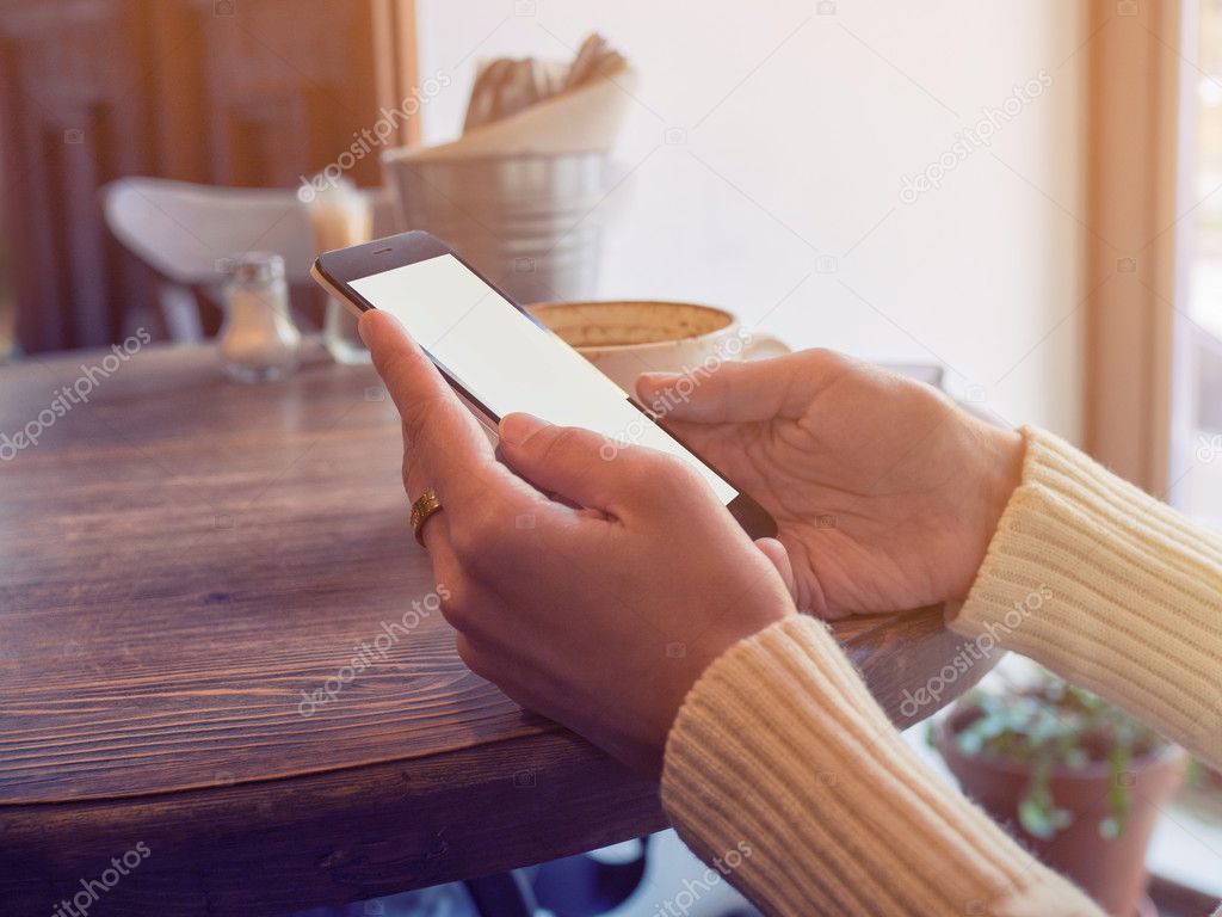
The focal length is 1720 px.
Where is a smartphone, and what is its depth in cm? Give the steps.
Position in the image: (501, 350)
Opposite edges: (337, 251), (772, 522)
Apparent size = sqrt((772 - 337)^2 + (522 - 251)^2) = 513 px
True size: about 12.0 cm
Depth = focal length * true size / apparent size = 1720 * 12.0 / 513 = 40.2 cm
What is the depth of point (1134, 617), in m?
0.383
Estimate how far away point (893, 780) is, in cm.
32.3
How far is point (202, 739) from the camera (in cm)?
33.5
